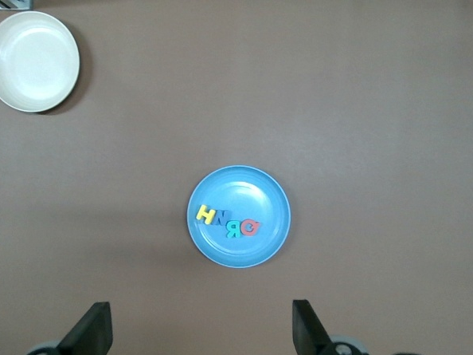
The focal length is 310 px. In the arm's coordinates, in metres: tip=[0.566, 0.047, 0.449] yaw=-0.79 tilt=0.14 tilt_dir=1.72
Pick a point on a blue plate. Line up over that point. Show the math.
Blue plate: at (238, 207)
Spot straight below the gripper: (240, 214)
Offset right in the image ≈ -0.004 m
Offset up in the image ≈ 0.015 m
Image right, in the arm's axes = (cos(yaw), sin(yaw)) = (cos(-0.79), sin(-0.79)) = (0.704, -0.710)
Image up, in the arm's axes = (-sin(yaw), cos(yaw)) = (0.710, 0.704)
Move = offset right × image right + offset up × image up = -0.004 × (0.704, -0.710) + 0.015 × (0.710, 0.704) = (0.008, 0.013) m
Goal = tip + move = (0.566, 0.047) + (0.008, 0.013) = (0.574, 0.060) m
Length of the move = √(0.008² + 0.013²) = 0.015 m
Already lined up (within 0.02 m)? 0.015 < 0.02, so yes
